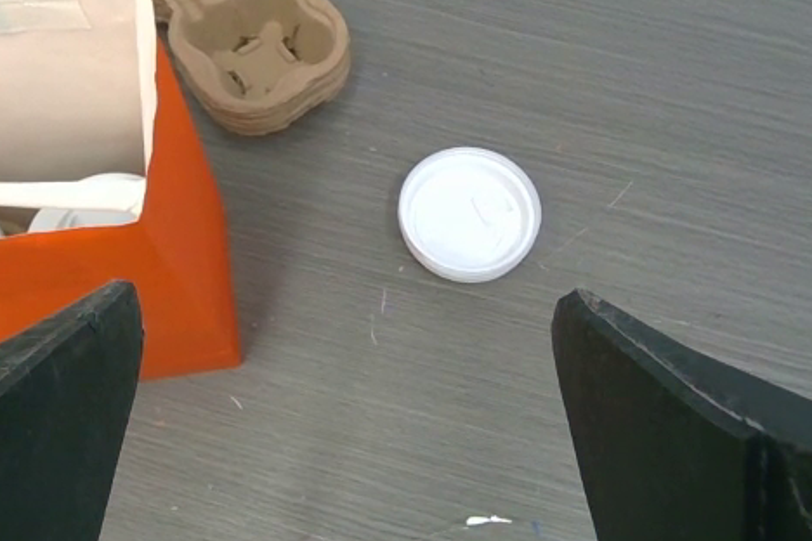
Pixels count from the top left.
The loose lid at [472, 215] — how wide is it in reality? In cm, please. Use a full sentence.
The span of the loose lid at [472, 215] from edge to edge is 9.4 cm.
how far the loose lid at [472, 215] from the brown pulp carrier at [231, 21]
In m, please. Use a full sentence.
The loose lid at [472, 215] and the brown pulp carrier at [231, 21] are 0.211 m apart.
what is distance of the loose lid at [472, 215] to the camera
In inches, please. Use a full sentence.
The loose lid at [472, 215] is at a depth of 19.7 in.
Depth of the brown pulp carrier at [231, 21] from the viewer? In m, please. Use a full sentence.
From the viewpoint of this photo, the brown pulp carrier at [231, 21] is 0.515 m away.
